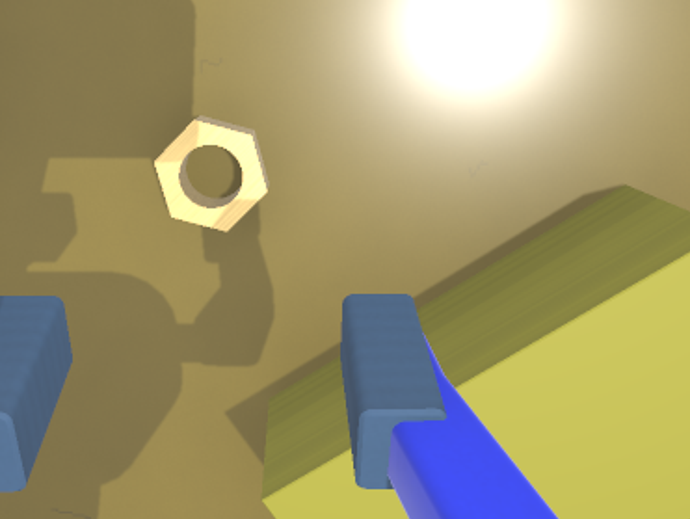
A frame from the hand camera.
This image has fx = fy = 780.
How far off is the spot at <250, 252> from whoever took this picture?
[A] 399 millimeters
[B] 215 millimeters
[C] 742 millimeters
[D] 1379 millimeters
[B]
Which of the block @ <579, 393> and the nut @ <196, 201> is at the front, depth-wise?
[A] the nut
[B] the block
[B]
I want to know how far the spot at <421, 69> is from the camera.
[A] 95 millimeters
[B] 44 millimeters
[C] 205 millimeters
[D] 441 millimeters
[C]
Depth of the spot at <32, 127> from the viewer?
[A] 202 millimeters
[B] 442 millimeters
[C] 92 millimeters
[A]
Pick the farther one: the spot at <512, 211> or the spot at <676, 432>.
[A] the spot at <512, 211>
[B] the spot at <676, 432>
[A]
